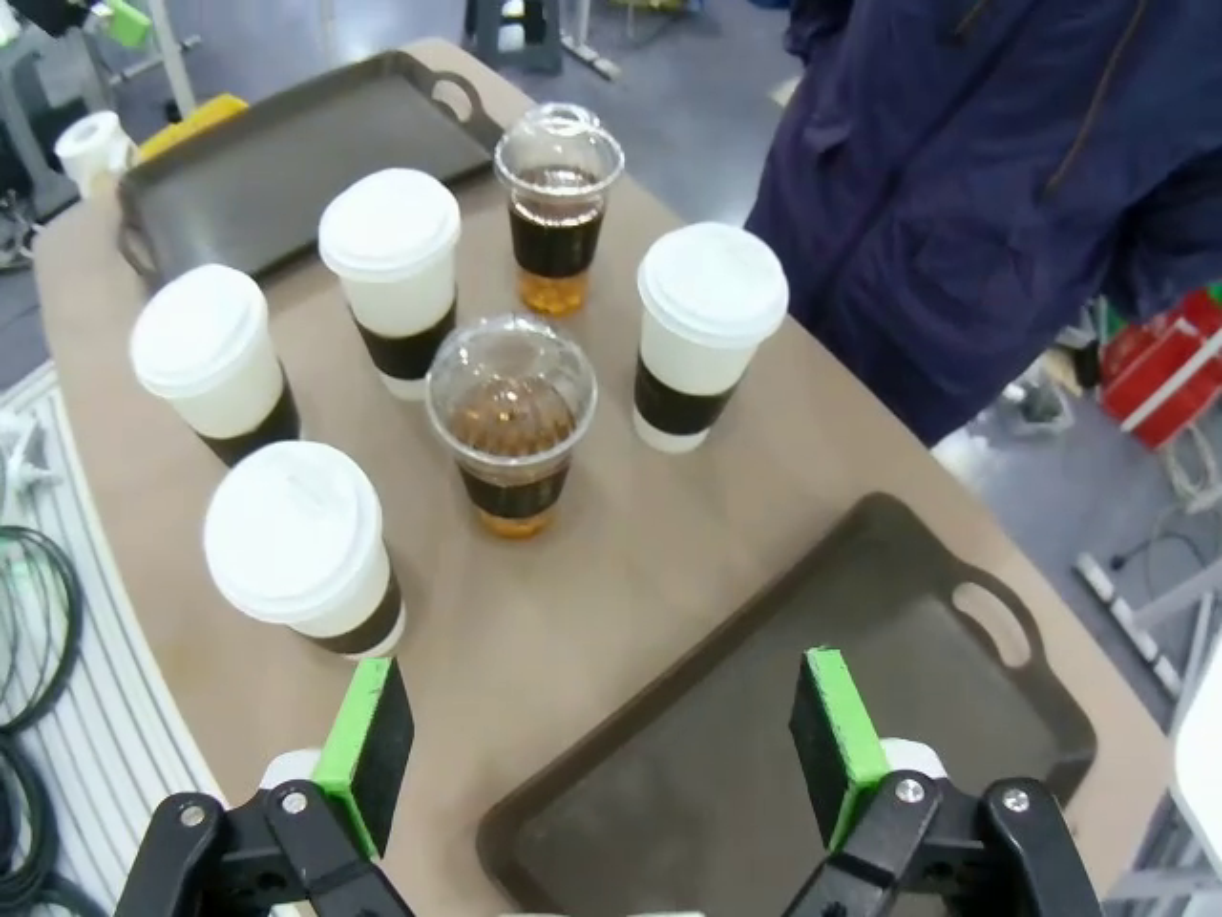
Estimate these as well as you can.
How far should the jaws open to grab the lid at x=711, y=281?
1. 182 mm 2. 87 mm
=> 2
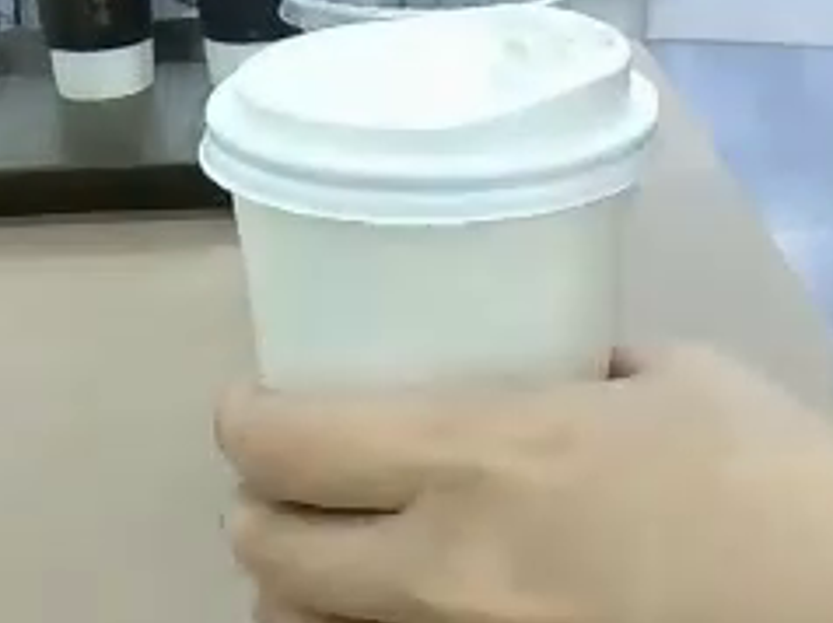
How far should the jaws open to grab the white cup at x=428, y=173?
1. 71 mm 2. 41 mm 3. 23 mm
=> 1
